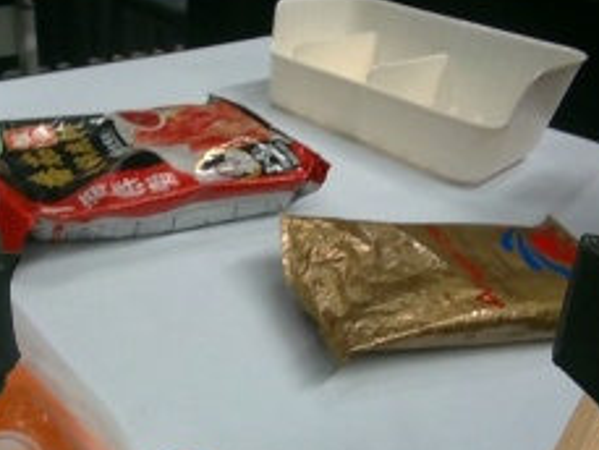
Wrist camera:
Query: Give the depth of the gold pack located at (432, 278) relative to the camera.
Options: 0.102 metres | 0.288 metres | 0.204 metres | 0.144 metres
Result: 0.288 metres
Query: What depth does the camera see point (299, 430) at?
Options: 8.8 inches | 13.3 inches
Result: 8.8 inches
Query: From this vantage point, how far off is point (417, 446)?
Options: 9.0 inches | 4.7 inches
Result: 9.0 inches
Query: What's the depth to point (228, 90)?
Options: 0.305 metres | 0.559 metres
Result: 0.559 metres
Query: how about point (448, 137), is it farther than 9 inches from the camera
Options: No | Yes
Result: Yes
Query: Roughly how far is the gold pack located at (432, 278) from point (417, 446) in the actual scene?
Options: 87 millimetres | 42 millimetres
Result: 87 millimetres
